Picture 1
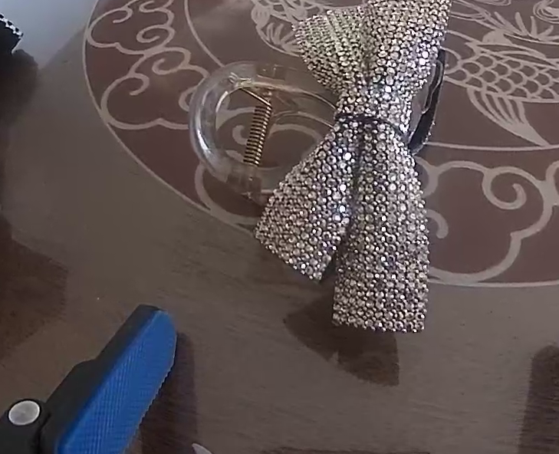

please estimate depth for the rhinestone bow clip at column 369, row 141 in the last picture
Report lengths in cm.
The rhinestone bow clip at column 369, row 141 in the last picture sits about 9.5 centimeters away.
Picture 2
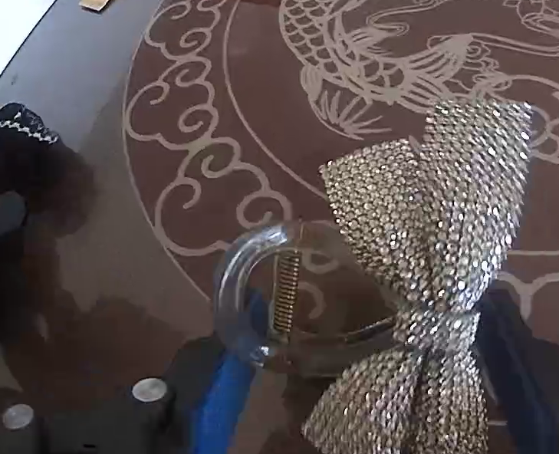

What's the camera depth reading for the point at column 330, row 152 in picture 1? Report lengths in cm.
The camera is 9.8 centimeters from the point at column 330, row 152 in picture 1.
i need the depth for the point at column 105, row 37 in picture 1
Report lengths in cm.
Close to 20.7 centimeters.
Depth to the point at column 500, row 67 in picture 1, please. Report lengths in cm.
It's about 16.8 centimeters away.
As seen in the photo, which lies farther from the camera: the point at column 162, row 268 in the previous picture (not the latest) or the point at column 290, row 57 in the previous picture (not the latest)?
The point at column 290, row 57 in the previous picture (not the latest).
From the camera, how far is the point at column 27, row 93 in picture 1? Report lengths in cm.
The point at column 27, row 93 in picture 1 sits about 19.2 centimeters away.
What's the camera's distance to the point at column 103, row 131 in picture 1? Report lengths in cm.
About 17.1 centimeters from the camera.
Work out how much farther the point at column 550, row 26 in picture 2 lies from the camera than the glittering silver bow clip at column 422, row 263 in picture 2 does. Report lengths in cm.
Close to 5.8 centimeters.
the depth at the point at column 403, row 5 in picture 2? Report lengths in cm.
Maybe 18.3 centimeters.
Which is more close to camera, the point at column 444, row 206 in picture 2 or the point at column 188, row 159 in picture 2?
The point at column 444, row 206 in picture 2 is nearer the lens.
